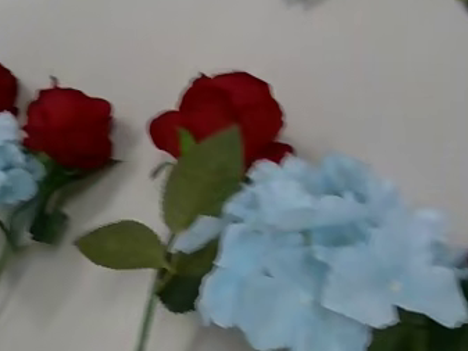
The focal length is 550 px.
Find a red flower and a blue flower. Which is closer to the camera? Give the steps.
Red flower: pixel (203, 108), depth ≈ 34.4 cm
Blue flower: pixel (307, 262), depth ≈ 25.6 cm
Comparison: 25.6 < 34.4
Closer to the camera: blue flower
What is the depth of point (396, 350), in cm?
30.0
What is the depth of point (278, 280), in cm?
25.9
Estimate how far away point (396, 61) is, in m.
0.37
